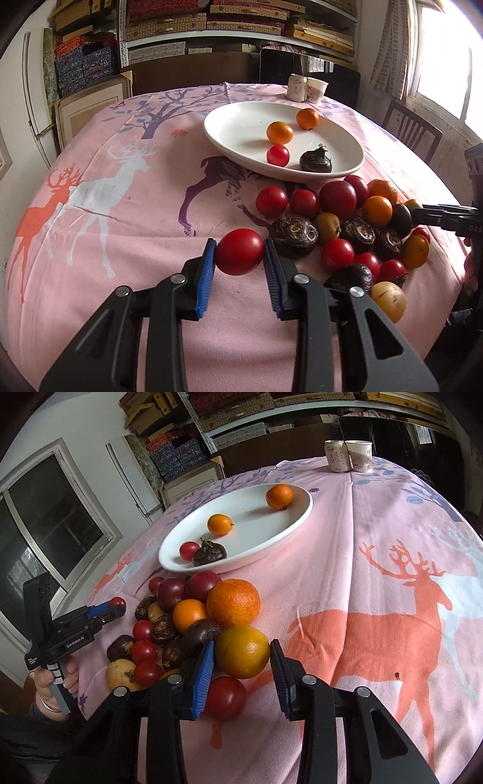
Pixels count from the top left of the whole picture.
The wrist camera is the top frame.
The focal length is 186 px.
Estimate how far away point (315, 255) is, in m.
0.148
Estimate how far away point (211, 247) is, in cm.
11.1
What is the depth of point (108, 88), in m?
0.821
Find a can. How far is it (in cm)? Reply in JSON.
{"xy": [297, 87], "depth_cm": 49.3}
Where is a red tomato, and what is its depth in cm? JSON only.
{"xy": [239, 255], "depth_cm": 10.7}
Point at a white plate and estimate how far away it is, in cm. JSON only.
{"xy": [235, 127], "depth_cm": 30.4}
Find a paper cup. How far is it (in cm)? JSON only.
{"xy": [316, 89], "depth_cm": 49.0}
